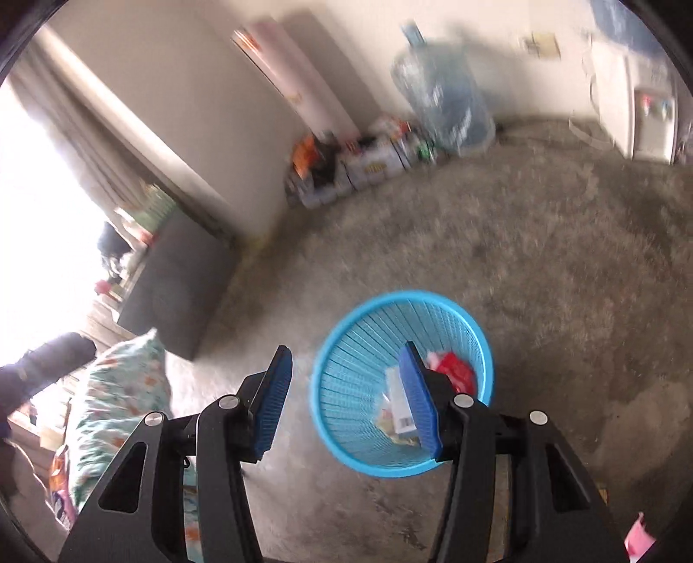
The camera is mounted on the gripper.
1. Is the spot at pixel (208, 88) in front of the spot at pixel (404, 318), as seen from the camera? Write 1 for yes and 0 for no.
0
2. Estimate depth: the spot at pixel (522, 378). (Unit: m) Digits only.
0.382
3. Which is nearer to the camera, would you say: the spot at pixel (438, 198) or the spot at pixel (127, 376)?
spot at pixel (127, 376)
